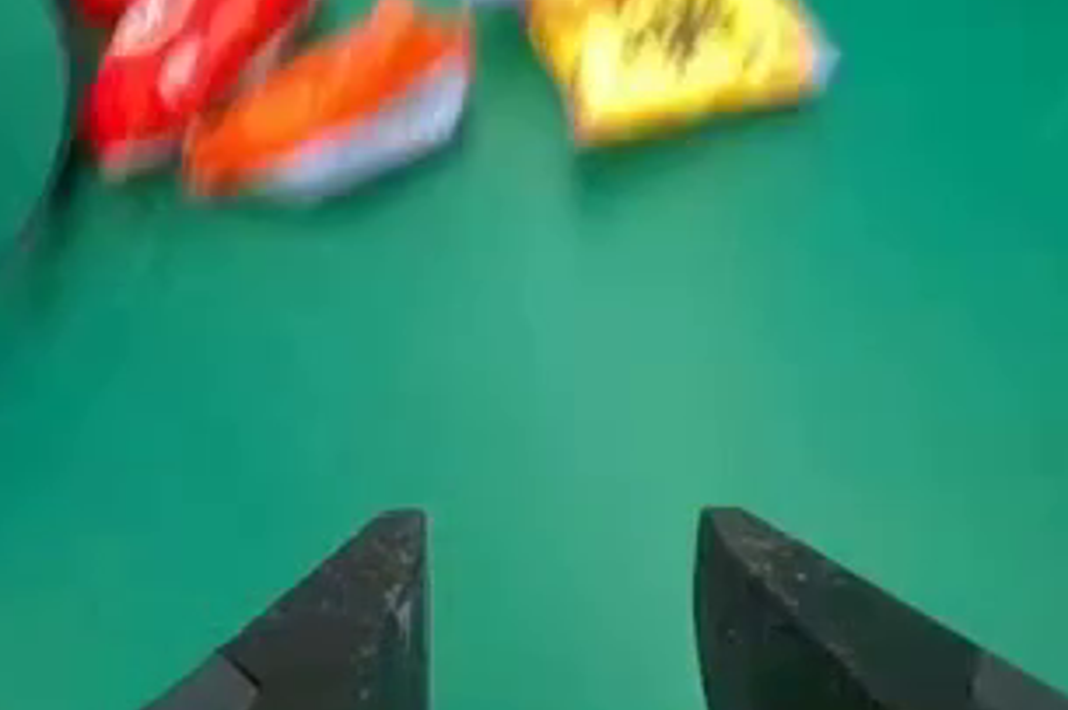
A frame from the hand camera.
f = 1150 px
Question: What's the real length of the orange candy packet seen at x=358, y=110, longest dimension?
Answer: 7.1 cm

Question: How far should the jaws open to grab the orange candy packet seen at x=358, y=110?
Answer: 3.3 cm

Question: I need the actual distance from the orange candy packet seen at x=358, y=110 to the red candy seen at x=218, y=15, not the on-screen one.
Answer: 5.0 cm

